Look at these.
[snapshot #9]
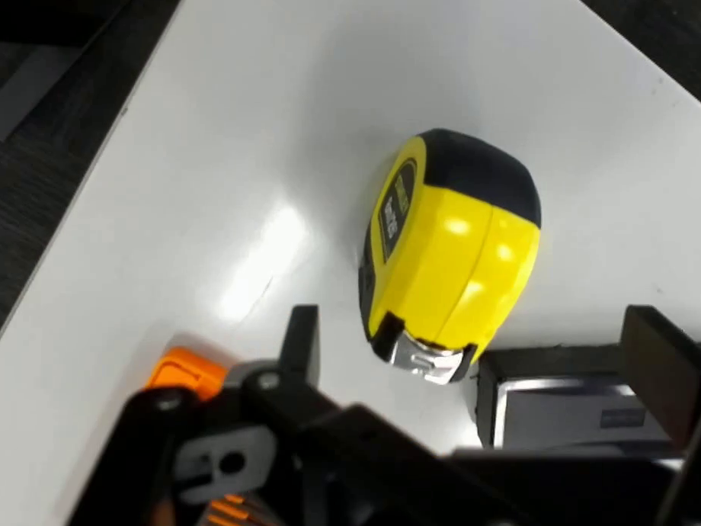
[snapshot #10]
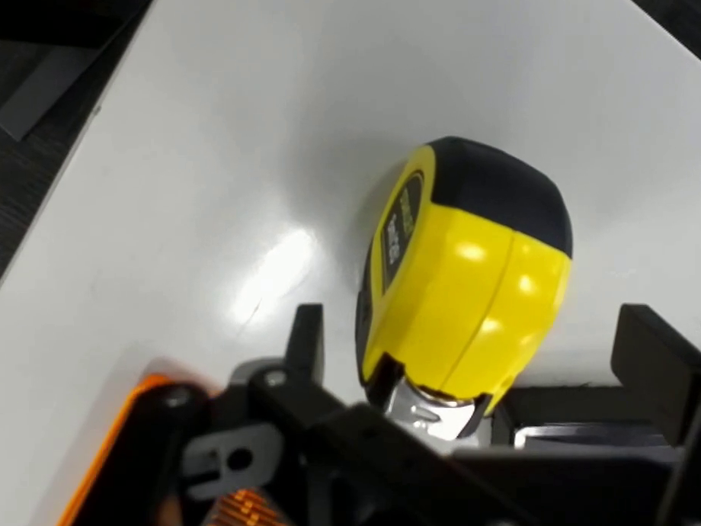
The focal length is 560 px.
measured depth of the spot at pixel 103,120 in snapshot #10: 210 millimetres.
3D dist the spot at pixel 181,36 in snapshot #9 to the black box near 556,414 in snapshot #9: 229 millimetres.
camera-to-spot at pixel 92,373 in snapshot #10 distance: 242 millimetres.
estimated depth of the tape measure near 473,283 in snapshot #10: 143 millimetres.
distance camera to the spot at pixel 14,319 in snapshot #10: 236 millimetres.
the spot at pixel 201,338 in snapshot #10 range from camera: 236 millimetres.
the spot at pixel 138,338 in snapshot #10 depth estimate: 237 millimetres.
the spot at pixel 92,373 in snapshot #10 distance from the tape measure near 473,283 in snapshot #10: 178 millimetres.
